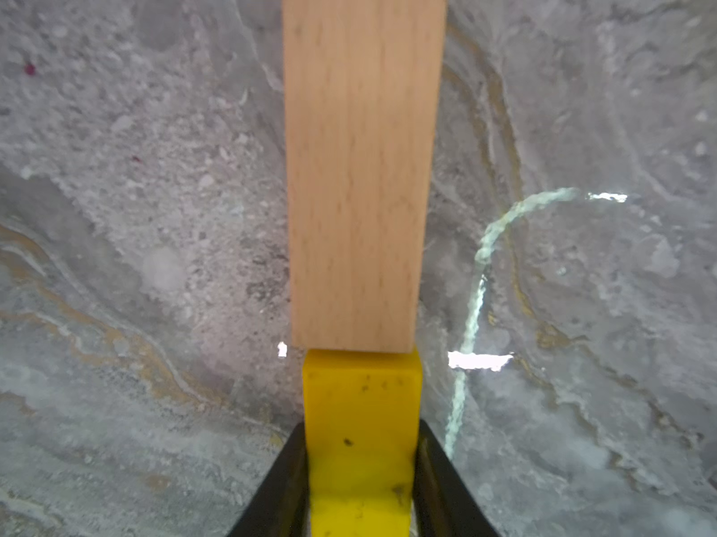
Prompt: Find the depth of the wood block at (356, 186).
A) 43 millimetres B) 30 millimetres C) 87 millimetres D) 61 millimetres
Response: D)

Prompt: Find the depth of the surface at (687, 270).
A) 79 millimetres B) 44 millimetres
Response: A)

Prompt: Find the depth of the surface at (599, 307).
A) 83 millimetres B) 41 millimetres
Response: A)

Prompt: Find the depth of the surface at (126, 384).
A) 65 millimetres B) 138 millimetres C) 95 millimetres
Response: C)

